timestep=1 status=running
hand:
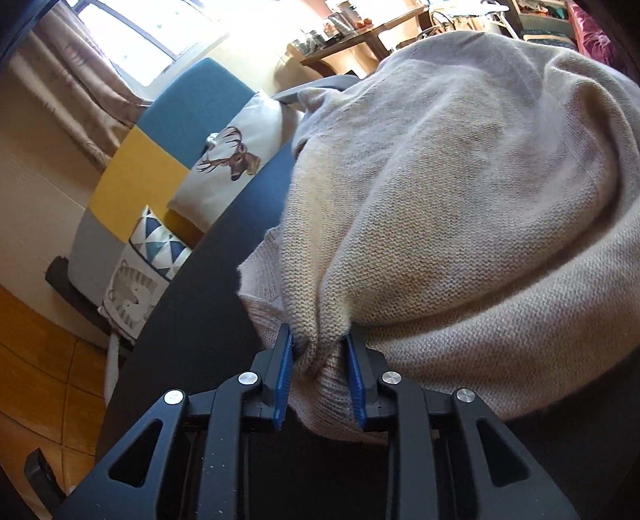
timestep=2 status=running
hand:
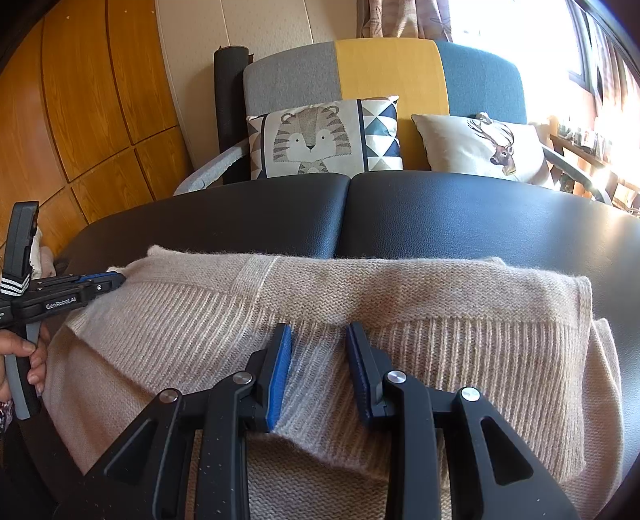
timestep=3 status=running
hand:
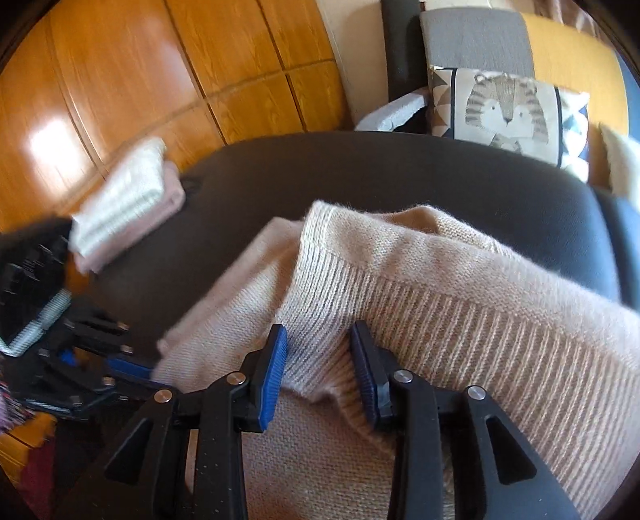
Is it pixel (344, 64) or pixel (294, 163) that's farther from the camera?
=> Pixel (344, 64).
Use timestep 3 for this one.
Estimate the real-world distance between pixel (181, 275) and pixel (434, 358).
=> 9.5 in.
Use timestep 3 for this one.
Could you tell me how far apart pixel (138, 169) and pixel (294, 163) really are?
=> 10.9 in.
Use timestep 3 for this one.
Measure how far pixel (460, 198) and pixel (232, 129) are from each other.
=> 32.0 in.
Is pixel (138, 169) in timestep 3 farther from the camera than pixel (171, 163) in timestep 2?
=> No.
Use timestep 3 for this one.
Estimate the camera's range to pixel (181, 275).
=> 9.2 in.
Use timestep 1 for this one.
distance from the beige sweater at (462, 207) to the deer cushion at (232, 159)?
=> 27.6 in.
